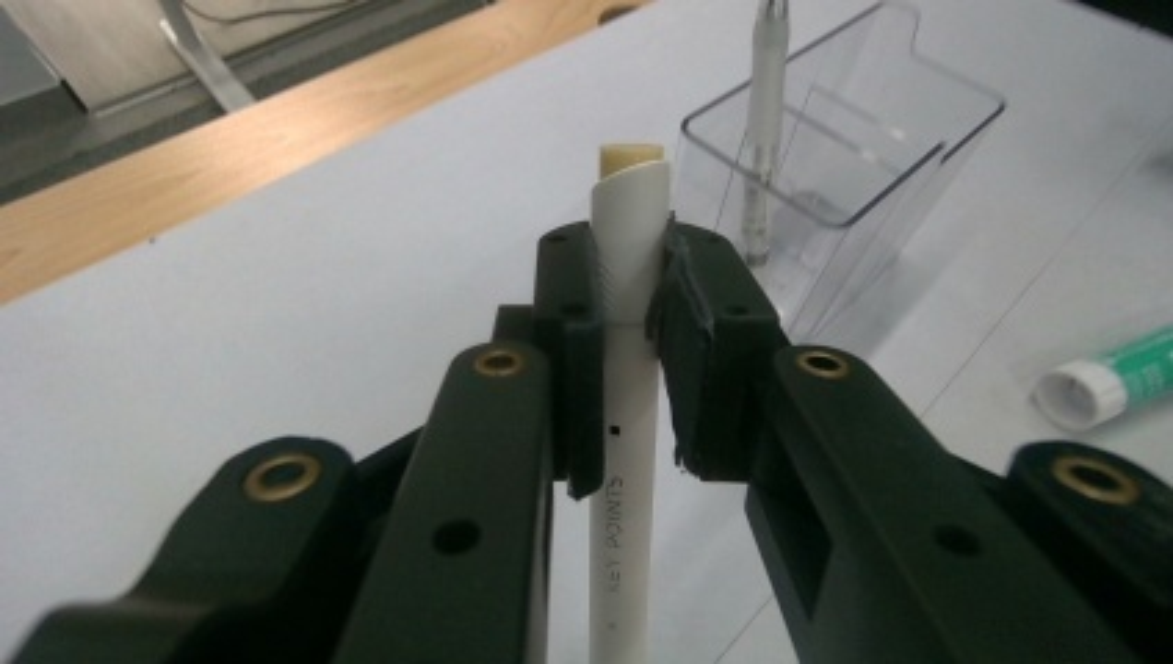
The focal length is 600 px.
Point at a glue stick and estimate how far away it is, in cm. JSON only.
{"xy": [1116, 377], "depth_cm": 23.0}
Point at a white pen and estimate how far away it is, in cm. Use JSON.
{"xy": [626, 416], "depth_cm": 11.5}
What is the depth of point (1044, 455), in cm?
6.7
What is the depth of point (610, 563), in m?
0.13
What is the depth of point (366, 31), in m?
1.52
